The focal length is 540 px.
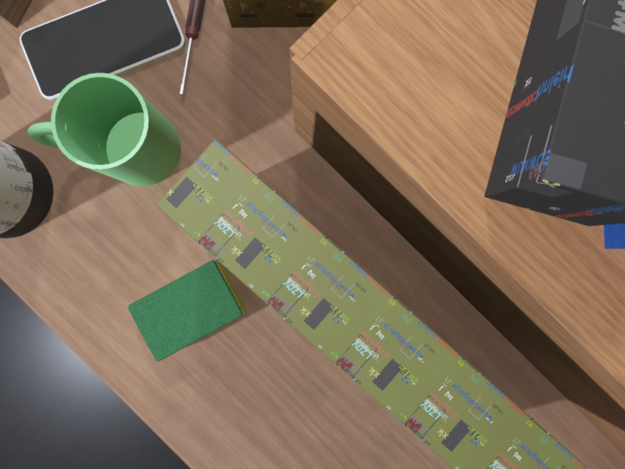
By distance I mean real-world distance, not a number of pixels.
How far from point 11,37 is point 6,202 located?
0.612 ft

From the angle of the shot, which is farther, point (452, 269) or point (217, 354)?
point (217, 354)

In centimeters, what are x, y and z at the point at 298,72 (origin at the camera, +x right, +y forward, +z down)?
(-0.9, 34.0, -10.2)

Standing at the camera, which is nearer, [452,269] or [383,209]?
[452,269]

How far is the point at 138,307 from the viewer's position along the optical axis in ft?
1.57

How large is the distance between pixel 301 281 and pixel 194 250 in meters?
0.22

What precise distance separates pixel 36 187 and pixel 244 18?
0.24m

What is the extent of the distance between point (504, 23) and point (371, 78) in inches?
3.46

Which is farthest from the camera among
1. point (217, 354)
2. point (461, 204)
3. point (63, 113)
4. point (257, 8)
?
point (217, 354)

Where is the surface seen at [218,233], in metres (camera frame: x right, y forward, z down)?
(-0.057, 0.329, -0.001)

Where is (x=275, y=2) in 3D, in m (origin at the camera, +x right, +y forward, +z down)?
(-0.032, 0.473, -0.202)

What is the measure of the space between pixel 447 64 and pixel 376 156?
71 mm

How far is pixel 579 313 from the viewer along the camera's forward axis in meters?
0.33

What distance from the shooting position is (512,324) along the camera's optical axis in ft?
1.46

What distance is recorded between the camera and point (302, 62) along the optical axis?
12.88 inches

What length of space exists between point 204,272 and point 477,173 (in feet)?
0.85

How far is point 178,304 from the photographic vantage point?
1.576 feet

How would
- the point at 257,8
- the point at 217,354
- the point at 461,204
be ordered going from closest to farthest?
the point at 461,204, the point at 257,8, the point at 217,354

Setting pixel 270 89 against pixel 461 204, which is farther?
pixel 270 89

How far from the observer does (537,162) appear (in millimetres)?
259

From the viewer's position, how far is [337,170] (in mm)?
516

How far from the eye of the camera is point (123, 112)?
1.654 feet

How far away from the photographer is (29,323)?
4.554 feet
